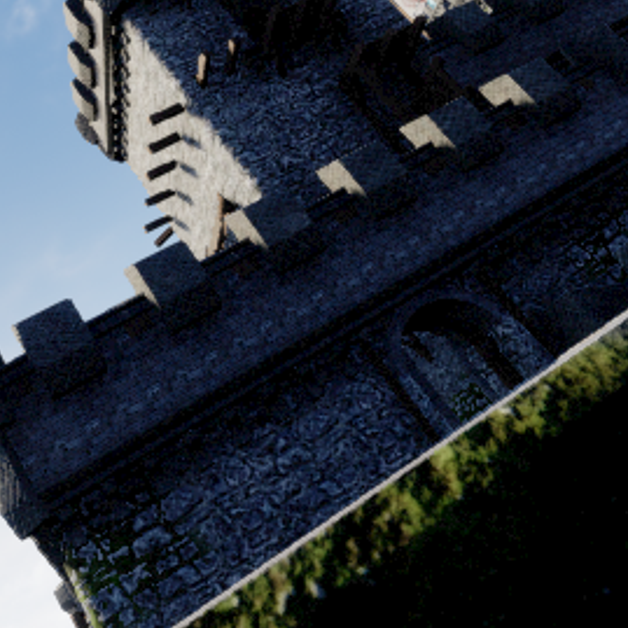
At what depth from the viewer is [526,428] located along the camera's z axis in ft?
2.81

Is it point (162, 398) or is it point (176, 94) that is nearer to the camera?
point (162, 398)

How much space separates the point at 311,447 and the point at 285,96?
14.4 m

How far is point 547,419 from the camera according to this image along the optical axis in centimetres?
86

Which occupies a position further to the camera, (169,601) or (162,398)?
(162,398)

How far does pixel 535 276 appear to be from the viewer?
2023cm

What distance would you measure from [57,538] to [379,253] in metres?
9.85

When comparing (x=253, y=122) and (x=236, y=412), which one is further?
(x=253, y=122)

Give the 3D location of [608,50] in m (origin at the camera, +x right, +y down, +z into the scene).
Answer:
(8.41, -7.80, 23.03)

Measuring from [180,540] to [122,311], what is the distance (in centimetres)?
503

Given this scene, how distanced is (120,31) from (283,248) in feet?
49.2

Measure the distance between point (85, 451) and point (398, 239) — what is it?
9.11 m

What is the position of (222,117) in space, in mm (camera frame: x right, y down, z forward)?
(-3227, -6949, 25778)

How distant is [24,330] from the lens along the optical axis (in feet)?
51.0

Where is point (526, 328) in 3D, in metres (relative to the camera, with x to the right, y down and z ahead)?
(4.90, 0.22, 19.40)

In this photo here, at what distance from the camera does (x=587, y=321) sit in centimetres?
1794

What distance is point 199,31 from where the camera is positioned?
2716 centimetres

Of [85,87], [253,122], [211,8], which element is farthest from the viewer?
[85,87]

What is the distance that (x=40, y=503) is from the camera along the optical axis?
14.8 m

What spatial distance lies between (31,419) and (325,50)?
60.8ft

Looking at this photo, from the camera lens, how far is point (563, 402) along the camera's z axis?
2.88ft

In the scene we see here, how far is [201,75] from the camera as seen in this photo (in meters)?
25.5

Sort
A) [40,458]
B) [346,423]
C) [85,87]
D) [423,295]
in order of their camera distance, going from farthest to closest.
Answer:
[85,87] > [423,295] > [346,423] > [40,458]
